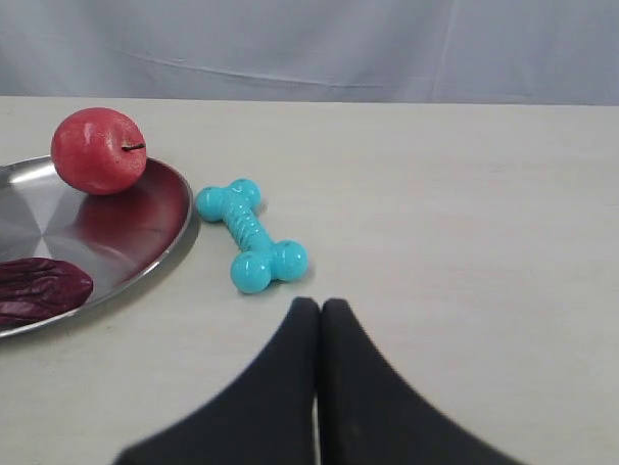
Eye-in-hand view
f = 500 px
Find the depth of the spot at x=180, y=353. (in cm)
The spot at x=180, y=353 has a depth from the camera of 34.0 cm.
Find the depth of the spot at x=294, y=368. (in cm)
The spot at x=294, y=368 has a depth from the camera of 8.4 cm.
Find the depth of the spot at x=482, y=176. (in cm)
The spot at x=482, y=176 has a depth from the camera of 50.6 cm.
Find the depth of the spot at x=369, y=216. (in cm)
The spot at x=369, y=216 has a depth from the camera of 45.8 cm.
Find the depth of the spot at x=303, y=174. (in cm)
The spot at x=303, y=174 has a depth from the camera of 51.9 cm.
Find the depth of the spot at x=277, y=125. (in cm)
The spot at x=277, y=125 has a depth from the camera of 61.6 cm.
